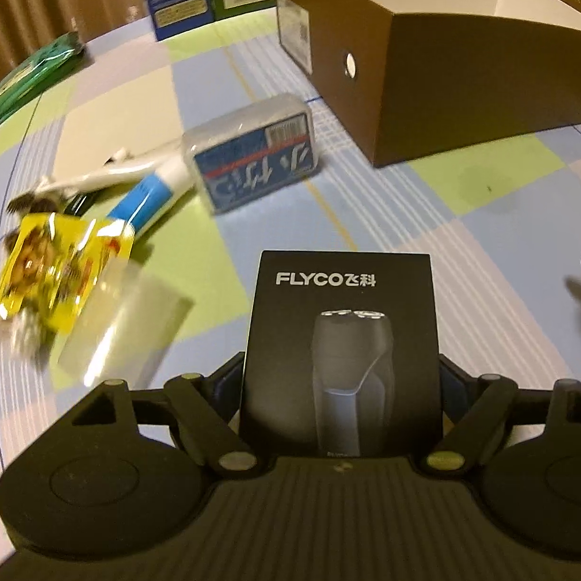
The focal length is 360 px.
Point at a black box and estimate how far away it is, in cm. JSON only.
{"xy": [341, 359], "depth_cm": 12.6}
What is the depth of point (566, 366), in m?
0.177
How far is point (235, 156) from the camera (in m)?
0.199
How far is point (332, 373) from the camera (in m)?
0.124
